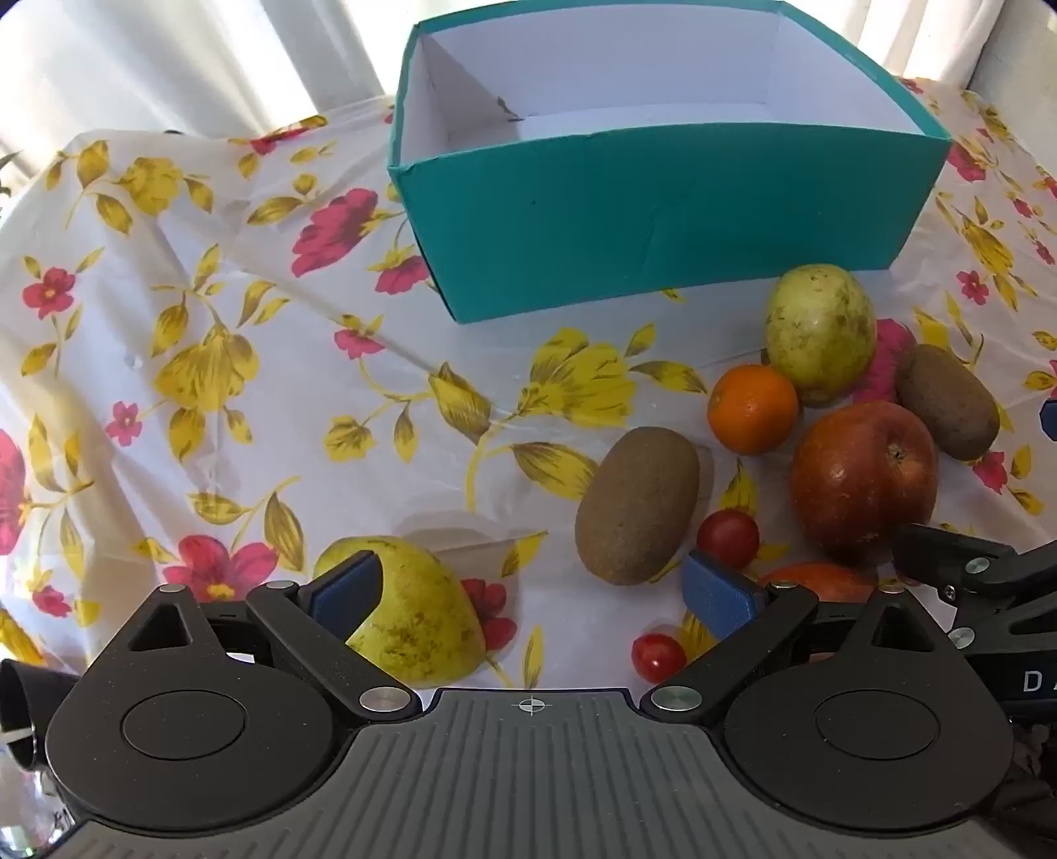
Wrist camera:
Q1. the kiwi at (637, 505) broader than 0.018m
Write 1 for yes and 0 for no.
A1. 1

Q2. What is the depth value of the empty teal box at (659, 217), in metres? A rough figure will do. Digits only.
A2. 0.20

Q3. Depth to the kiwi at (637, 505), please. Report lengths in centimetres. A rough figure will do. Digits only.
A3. 18

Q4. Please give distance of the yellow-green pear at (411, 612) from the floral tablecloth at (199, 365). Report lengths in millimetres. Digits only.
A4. 229

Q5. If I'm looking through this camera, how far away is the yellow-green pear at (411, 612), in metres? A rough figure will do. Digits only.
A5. 0.16

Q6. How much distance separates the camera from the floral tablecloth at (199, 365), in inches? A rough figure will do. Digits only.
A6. 10

